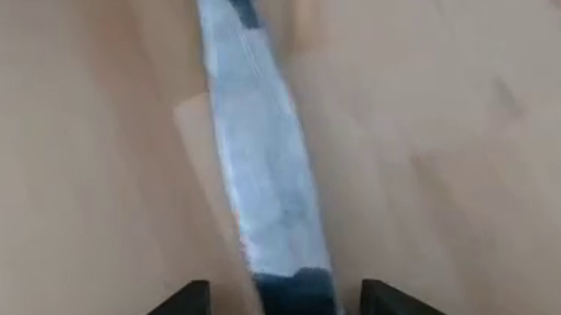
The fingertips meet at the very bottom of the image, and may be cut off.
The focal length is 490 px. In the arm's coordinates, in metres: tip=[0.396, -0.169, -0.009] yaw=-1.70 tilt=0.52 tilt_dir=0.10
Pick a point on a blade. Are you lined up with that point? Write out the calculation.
Blade: pixel (264, 162)
Going straight down, the gripper lands at: (289, 306)
Error right in the image ≈ -0.004 m
Error up in the image ≈ 0.031 m
Image right, in the arm's axes = (cos(yaw), sin(yaw)) = (cos(-1.70), sin(-1.70)) = (-0.129, -0.992)
Image up, in the arm's axes = (-sin(yaw), cos(yaw)) = (0.992, -0.129)
Move = error right * image right + error up * image up = -0.004 * (-0.129, -0.992) + 0.031 * (0.992, -0.129) = (0.031, 0.000) m
Goal = tip + move = (0.396, -0.169) + (0.031, 0.000) = (0.427, -0.169) m
Distance to move = sqrt(0.031^2 + 0.000^2) = 0.031 m
Lined up (within 0.02 m)? 0.031 >= 0.02, so no
